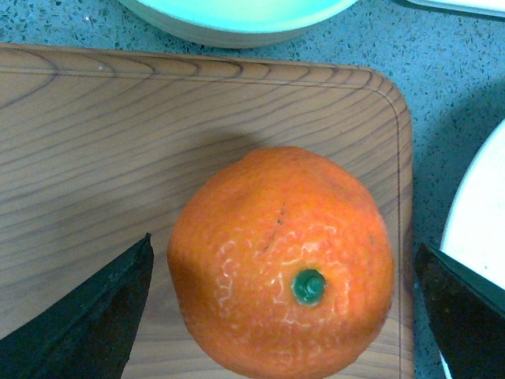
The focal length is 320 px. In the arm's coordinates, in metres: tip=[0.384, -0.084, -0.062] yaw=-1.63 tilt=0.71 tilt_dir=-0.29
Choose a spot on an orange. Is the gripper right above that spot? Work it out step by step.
Orange: at (276, 238)
Going straight down, the gripper lands at: (284, 251)
Error right in the picture ≈ -0.010 m
Error up in the picture ≈ 0.003 m
Picture right, in the arm's axes = (cos(yaw), sin(yaw)) = (cos(-1.63), sin(-1.63)) = (-0.059, -0.998)
Picture up, in the arm's axes = (-sin(yaw), cos(yaw)) = (0.998, -0.059)
Move = error right * picture right + error up * picture up = -0.010 * (-0.059, -0.998) + 0.003 * (0.998, -0.059) = (0.004, 0.010) m
Target = tip + move = (0.384, -0.084) + (0.004, 0.010) = (0.388, -0.074) m
Length of the move = sqrt(0.004^2 + 0.010^2) = 0.011 m
Lined up (within 0.02 m)? 0.011 < 0.02, so yes
